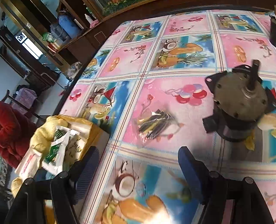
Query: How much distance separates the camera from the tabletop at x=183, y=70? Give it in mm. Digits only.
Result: 214
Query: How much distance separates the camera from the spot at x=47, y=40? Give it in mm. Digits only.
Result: 1383
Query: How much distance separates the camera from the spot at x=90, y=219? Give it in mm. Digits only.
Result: 144
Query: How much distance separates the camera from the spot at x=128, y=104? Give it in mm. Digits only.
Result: 232
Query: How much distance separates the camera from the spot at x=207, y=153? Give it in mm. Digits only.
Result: 132
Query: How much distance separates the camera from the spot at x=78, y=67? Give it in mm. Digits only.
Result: 1666
